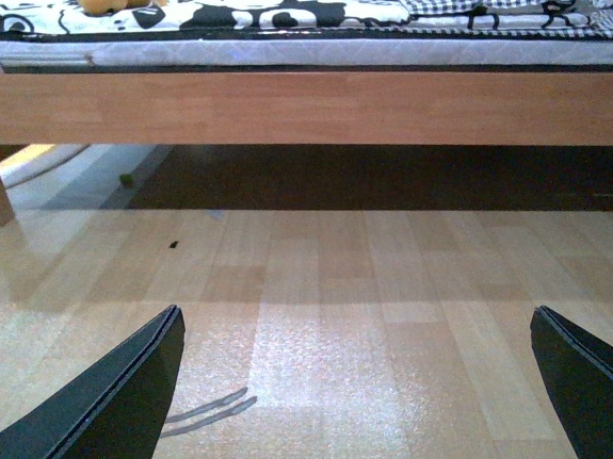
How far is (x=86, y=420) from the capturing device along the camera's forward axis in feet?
0.228

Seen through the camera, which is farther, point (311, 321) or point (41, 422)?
point (311, 321)

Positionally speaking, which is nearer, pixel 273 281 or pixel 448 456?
pixel 448 456

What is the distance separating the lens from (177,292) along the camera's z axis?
0.967 metres

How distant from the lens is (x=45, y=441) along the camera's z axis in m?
0.065

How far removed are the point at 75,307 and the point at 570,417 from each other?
1024 millimetres

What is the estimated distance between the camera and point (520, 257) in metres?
1.036

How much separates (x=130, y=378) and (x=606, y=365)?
0.090 m

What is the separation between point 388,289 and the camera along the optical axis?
37.69 inches

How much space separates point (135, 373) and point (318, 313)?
834 millimetres

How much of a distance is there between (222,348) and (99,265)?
0.443 meters

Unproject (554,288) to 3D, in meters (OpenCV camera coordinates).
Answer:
(0.565, 0.133, 0.942)

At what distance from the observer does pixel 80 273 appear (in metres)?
1.037

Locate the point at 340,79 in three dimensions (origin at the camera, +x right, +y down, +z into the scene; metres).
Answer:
(0.075, -0.327, 0.918)

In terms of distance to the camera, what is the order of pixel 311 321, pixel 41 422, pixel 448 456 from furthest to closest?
pixel 311 321
pixel 448 456
pixel 41 422

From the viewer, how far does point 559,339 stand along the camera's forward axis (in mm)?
89

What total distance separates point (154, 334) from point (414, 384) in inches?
28.42

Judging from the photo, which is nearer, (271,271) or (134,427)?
(134,427)

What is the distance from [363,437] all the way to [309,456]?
8.7 centimetres

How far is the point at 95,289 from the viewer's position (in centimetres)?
98.6

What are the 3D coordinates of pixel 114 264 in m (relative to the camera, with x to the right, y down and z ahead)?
(-0.474, 0.087, 1.061)

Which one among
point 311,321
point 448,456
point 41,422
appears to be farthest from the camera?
point 311,321

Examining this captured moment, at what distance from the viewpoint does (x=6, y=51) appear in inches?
36.57
